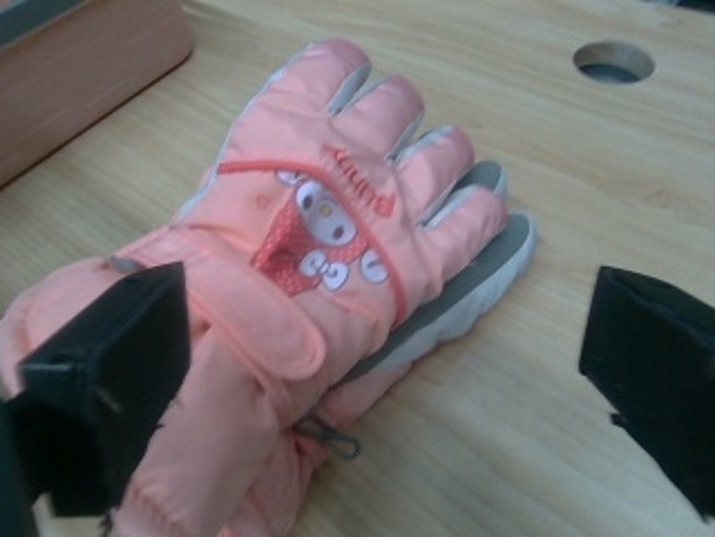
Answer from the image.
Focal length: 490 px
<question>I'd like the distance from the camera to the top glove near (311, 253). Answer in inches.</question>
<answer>About 6.5 inches.</answer>
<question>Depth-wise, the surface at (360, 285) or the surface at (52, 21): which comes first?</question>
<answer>The surface at (360, 285).</answer>
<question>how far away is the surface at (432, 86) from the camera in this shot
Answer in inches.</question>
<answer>About 12.9 inches.</answer>
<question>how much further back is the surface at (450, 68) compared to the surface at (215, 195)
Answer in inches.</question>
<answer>About 6.9 inches.</answer>
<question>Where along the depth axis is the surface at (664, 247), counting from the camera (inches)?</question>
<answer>About 9.5 inches.</answer>
